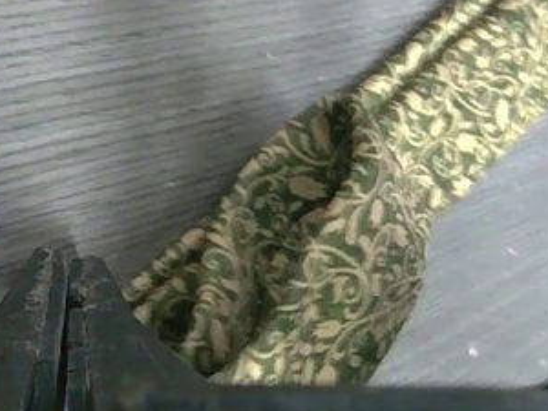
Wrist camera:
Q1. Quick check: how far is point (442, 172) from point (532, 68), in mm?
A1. Roughly 40 millimeters in a straight line.

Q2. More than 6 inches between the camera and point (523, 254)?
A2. Yep

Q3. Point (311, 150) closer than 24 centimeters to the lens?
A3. Yep

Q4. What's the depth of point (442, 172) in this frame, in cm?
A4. Roughly 20.7 centimeters from the viewpoint.

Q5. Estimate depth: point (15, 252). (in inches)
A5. Estimated at 5.5 inches.

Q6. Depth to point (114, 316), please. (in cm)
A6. Approximately 10.6 centimeters.

